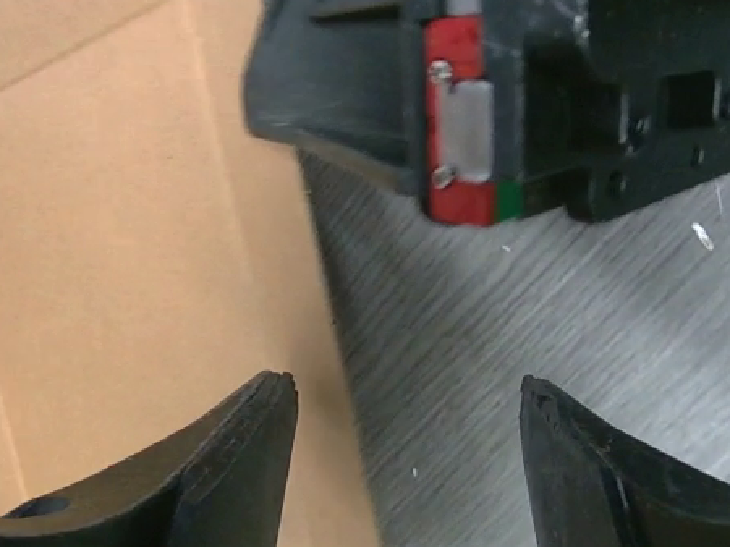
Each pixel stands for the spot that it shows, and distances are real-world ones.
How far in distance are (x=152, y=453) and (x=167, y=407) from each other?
0.127m

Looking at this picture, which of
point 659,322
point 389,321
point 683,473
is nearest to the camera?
point 683,473

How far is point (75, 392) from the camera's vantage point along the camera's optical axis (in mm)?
230

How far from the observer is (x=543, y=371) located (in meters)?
0.183

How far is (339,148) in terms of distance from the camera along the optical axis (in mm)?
119

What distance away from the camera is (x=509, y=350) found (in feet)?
0.610

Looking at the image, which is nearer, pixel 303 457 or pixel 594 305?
pixel 594 305

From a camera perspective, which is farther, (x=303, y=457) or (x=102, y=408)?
(x=102, y=408)

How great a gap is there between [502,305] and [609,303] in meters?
0.031

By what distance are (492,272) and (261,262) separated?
0.238 ft

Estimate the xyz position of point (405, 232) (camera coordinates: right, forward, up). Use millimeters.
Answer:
(12, 193, 12)

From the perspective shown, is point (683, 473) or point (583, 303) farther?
point (583, 303)

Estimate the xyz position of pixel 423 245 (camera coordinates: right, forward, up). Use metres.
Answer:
(0.018, 0.191, 0.008)

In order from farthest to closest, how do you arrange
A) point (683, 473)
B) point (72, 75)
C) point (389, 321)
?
point (72, 75), point (389, 321), point (683, 473)

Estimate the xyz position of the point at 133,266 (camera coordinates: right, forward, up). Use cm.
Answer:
(-7.6, 21.9, 0.2)

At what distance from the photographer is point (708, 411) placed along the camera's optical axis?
17.0cm

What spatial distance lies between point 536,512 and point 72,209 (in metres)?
0.181

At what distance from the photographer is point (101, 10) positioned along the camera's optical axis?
0.216 meters

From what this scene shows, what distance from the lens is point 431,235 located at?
0.190 m

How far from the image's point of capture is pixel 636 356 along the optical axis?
175mm

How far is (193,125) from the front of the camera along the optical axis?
209 millimetres

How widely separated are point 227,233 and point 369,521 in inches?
4.06

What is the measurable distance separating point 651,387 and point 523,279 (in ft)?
0.158
